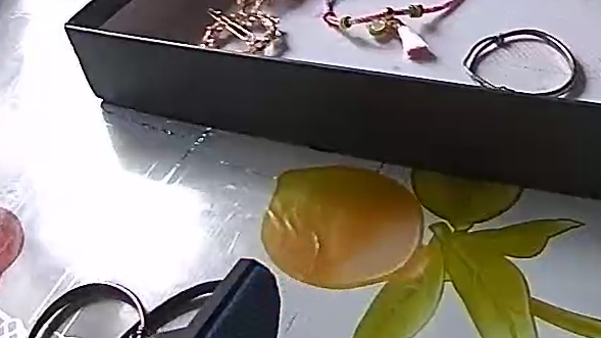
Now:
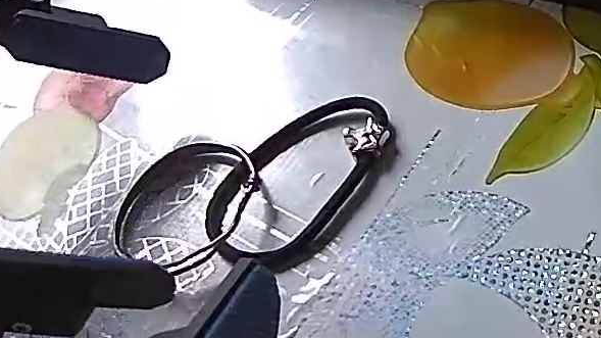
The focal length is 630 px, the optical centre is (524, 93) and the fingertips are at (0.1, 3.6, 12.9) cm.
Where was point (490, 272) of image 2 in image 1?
out of view
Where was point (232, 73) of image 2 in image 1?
[101, 249]
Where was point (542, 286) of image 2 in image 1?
out of view
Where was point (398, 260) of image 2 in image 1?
out of view
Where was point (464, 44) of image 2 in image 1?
[317, 219]
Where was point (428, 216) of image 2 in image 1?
out of view
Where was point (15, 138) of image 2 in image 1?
out of view
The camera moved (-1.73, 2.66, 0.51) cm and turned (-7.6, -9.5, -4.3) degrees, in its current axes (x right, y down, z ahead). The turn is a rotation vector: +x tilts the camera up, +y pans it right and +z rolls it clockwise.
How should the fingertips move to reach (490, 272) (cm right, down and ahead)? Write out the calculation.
In image 1: out of view, so can't triangulate
Depth by eye: about 15.0 cm
Right of the camera = (x - centre x) * depth / focal length = (490 - 524) * 15.0 / 630 = -0.8 cm
Down from the camera = (y - centre y) * depth / focal length = (272 - 93) * 15.0 / 630 = 4.3 cm
Offset = (right, down, depth) - fingertips = (-0.8, 4.3, 15.0) - (0.1, 3.6, 12.9) = (-0.9, 0.7, 2.1) cm
Would closing now pinch that exact spot? no
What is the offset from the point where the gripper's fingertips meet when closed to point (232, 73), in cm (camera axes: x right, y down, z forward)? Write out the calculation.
In image 1: (101, 249)
Lens distortion: too large to triangulate
Depth by eye: about 20.1 cm
Right of the camera: about -10.1 cm
Down from the camera: about -0.7 cm
Offset = (right, down, depth) - fingertips = (-10.1, -0.7, 20.1) - (0.1, 3.6, 12.9) = (-10.2, -4.3, 7.2) cm
Would closing now pinch that exact spot? no
